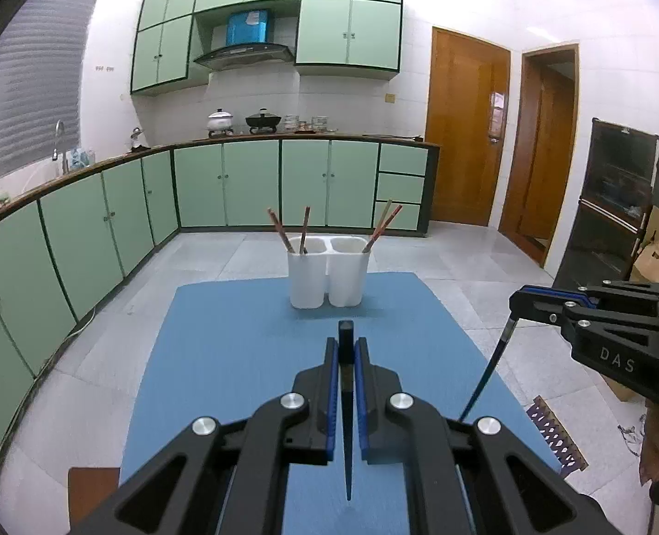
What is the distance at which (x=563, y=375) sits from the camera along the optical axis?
0.921 meters

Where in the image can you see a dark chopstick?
(346, 446)

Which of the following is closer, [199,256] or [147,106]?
[199,256]

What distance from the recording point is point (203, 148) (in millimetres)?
1967

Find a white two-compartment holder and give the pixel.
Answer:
(327,278)

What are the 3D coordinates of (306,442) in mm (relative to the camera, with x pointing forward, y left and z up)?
(59, 6, -43)

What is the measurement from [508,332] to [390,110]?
8.683 feet

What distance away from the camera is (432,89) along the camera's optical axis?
2176mm

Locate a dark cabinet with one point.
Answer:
(616, 206)

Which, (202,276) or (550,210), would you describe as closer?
(202,276)

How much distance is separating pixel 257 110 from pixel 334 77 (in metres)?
0.770

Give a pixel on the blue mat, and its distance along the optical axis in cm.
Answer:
(233, 353), 43.3 cm

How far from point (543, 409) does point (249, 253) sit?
1877 mm

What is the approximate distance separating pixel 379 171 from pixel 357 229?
1.682ft

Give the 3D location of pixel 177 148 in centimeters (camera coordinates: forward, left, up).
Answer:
(195.2, 126.1, 99.0)

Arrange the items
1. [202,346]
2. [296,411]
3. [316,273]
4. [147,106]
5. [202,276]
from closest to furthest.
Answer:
[296,411] → [202,346] → [316,273] → [202,276] → [147,106]

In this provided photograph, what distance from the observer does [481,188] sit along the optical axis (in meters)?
2.629

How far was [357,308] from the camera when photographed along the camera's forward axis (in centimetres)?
56.0

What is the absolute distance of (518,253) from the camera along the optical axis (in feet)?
7.191

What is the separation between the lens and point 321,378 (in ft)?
0.291

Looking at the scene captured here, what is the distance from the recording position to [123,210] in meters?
1.450
